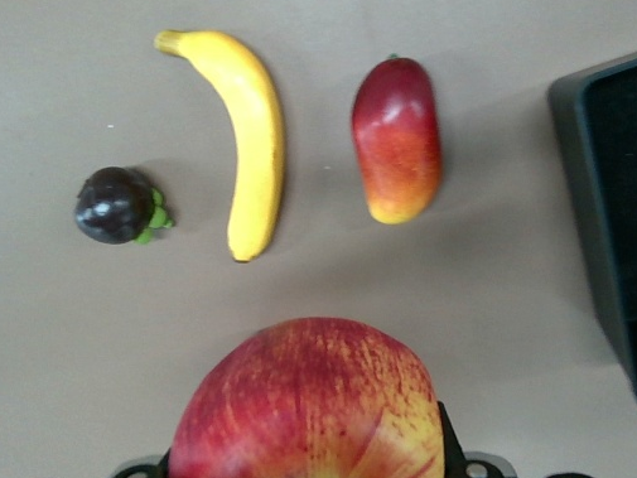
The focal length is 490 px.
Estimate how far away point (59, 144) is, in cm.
41.6
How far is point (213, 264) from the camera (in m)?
0.444
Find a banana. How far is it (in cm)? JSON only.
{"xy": [217, 56], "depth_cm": 35.4}
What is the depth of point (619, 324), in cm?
33.2
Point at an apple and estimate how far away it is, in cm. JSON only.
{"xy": [309, 434], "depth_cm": 10.2}
